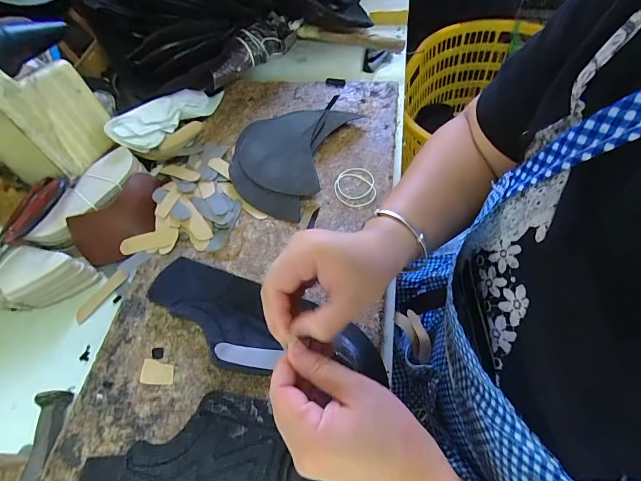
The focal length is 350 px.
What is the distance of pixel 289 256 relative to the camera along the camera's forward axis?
250 millimetres

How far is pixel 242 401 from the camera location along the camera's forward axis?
1.060ft

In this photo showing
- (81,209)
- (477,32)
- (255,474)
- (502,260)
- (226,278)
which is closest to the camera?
(502,260)

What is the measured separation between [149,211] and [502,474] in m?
0.477

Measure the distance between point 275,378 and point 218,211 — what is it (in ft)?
0.865

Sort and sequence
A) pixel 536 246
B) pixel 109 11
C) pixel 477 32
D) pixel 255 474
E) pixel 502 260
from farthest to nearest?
1. pixel 477 32
2. pixel 109 11
3. pixel 255 474
4. pixel 502 260
5. pixel 536 246

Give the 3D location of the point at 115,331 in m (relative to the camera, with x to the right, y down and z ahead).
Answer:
(-0.225, 0.099, 0.386)

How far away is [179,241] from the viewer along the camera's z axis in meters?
0.438

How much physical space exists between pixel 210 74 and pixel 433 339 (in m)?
0.510

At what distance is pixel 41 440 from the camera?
0.342m

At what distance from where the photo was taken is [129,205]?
47.1 centimetres

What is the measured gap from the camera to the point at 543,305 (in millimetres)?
200

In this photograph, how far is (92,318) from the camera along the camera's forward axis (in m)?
0.432

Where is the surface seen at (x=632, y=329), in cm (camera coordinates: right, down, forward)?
(14.1, 4.0, 15.9)

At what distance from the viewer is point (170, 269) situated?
16.05 inches

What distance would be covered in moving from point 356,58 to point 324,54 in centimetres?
5.6

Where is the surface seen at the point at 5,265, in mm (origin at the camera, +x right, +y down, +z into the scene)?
(-374, 29, 419)

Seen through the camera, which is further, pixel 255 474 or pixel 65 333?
pixel 65 333

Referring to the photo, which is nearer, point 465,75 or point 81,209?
point 81,209

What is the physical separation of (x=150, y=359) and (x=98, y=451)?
3.41 inches

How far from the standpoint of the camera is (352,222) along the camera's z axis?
0.430 metres

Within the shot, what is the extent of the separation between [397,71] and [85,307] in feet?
1.996
